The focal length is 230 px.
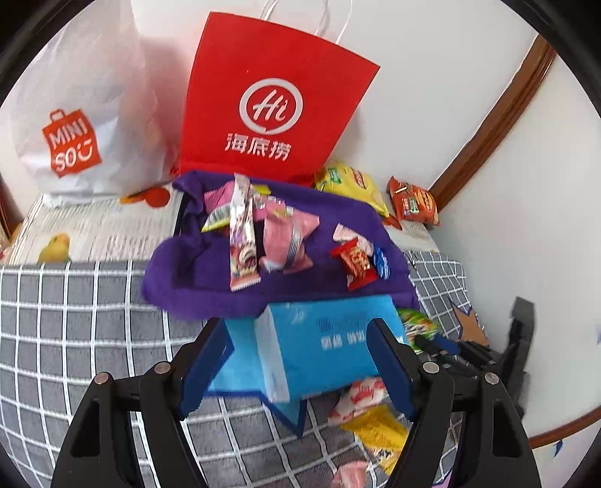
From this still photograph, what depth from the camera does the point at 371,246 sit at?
368mm

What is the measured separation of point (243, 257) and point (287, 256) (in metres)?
0.05

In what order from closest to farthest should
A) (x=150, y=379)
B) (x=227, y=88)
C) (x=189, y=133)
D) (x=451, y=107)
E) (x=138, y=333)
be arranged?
(x=150, y=379), (x=138, y=333), (x=227, y=88), (x=189, y=133), (x=451, y=107)

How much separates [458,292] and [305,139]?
18.31 inches

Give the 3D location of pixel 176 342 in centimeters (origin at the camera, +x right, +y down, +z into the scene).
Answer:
(-11.6, 8.0, 19.3)

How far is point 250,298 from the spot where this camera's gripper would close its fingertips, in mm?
98

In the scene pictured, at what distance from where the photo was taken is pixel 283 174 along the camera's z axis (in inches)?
13.75

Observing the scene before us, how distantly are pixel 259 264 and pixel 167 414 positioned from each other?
0.23m

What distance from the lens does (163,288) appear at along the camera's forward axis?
0.620 feet

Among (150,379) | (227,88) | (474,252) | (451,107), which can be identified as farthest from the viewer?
(474,252)

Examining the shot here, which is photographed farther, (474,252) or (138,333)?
(474,252)

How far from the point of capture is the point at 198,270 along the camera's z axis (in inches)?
9.74

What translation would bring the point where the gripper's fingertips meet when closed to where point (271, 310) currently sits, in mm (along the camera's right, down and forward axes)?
(-21, 8, 66)

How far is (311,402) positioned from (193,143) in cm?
35.3

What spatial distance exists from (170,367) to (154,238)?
0.24 m

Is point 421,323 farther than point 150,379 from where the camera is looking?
Yes

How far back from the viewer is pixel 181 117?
0.948 feet

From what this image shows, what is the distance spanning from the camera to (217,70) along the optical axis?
7.52 inches

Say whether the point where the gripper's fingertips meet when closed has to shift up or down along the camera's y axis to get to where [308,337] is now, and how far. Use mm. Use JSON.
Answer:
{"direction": "down", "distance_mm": 30}

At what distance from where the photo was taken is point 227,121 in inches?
10.10

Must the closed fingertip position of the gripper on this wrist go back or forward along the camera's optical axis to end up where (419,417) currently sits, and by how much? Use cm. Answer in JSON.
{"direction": "back", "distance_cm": 8.0}

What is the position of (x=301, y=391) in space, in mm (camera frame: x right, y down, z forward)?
(4, 104, 163)

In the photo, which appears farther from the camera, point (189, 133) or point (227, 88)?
point (189, 133)

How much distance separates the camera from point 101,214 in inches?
9.20

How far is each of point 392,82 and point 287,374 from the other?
1.651 feet

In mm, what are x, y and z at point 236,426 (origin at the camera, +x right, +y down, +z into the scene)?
(-54, 152, 167)

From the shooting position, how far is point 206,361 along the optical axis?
0.08m
